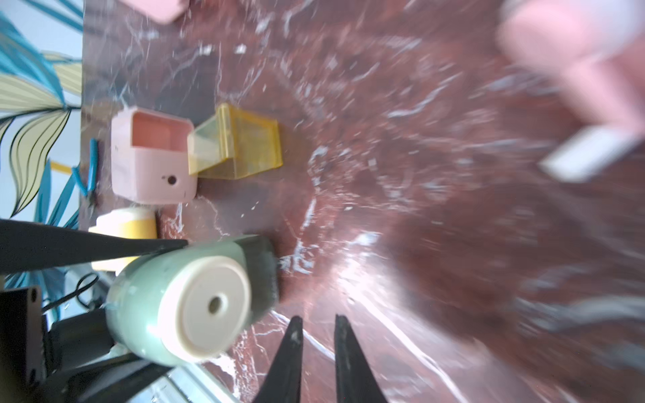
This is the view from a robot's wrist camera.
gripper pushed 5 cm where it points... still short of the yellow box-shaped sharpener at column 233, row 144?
yes
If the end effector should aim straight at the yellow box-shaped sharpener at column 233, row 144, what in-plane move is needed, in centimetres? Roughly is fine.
left by 5 cm, up by 5 cm
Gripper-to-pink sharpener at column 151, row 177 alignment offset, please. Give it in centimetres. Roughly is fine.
left by 15 cm, up by 2 cm
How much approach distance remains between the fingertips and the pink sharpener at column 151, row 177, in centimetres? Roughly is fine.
12 cm
